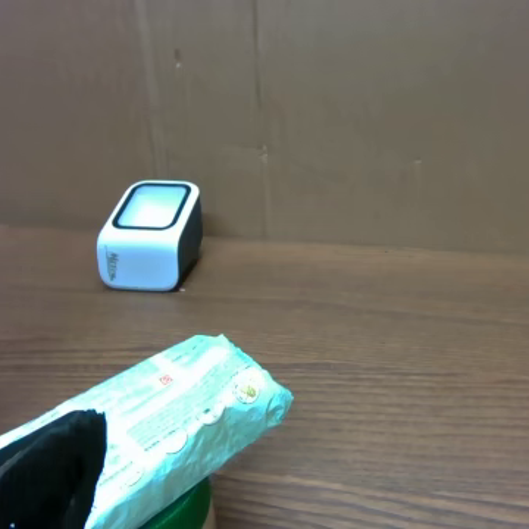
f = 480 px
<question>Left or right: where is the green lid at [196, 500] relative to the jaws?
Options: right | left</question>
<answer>left</answer>
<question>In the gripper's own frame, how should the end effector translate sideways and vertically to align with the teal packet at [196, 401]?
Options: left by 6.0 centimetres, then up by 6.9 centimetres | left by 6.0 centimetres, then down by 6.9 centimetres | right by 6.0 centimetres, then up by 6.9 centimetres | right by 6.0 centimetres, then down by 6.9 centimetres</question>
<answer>left by 6.0 centimetres, then down by 6.9 centimetres</answer>
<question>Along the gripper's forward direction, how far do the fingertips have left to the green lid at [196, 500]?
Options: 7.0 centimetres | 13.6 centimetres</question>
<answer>7.0 centimetres</answer>
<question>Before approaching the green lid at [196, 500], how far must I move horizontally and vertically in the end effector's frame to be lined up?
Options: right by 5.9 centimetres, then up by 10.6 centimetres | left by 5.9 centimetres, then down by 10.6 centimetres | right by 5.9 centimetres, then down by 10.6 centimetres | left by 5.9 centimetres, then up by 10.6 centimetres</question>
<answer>left by 5.9 centimetres, then down by 10.6 centimetres</answer>
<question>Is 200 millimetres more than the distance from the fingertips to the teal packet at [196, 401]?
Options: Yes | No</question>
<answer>Yes</answer>
